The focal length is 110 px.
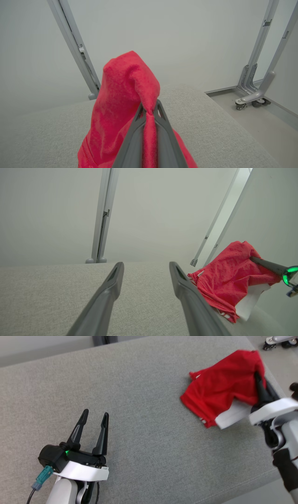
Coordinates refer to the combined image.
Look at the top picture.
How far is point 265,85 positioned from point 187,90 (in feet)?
2.05

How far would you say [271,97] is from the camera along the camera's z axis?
0.65 m

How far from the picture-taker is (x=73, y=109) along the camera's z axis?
1.140ft

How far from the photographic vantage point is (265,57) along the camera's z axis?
72.2 centimetres

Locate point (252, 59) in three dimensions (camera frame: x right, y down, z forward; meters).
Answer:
(0.682, -0.222, 0.729)

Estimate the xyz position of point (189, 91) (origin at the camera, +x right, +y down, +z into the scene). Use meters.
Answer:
(0.132, -0.006, 0.376)

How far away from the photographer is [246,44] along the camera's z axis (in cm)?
67.2

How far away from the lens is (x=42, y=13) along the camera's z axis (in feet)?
1.40

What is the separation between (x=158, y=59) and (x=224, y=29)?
0.39 m

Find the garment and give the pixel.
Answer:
(118,98)

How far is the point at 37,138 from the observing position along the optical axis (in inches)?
10.14

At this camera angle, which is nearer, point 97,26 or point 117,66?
point 117,66

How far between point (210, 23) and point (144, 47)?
0.36m

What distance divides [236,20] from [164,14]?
0.40 metres

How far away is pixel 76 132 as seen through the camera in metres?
0.26

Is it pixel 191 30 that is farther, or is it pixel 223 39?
pixel 223 39

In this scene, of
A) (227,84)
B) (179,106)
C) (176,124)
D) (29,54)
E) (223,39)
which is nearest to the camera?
(176,124)

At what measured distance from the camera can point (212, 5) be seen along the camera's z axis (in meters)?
0.53
